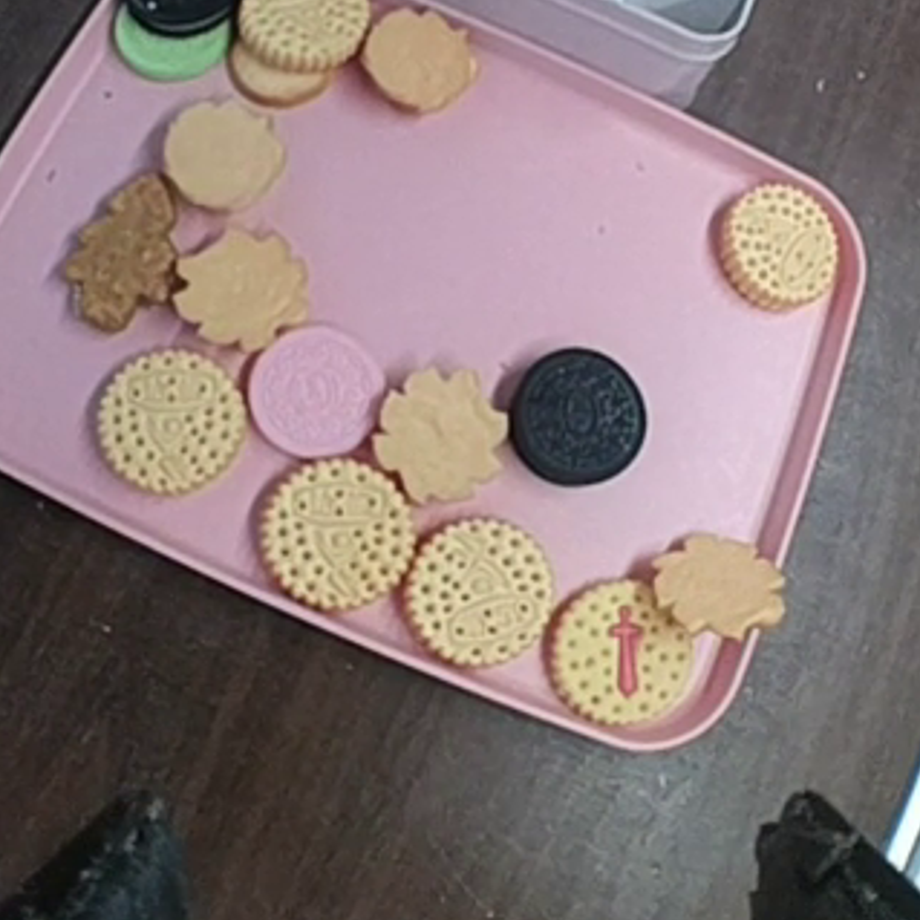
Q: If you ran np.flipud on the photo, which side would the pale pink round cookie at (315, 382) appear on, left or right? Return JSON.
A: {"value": "left"}
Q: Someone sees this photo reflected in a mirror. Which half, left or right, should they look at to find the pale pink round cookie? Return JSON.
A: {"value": "right"}
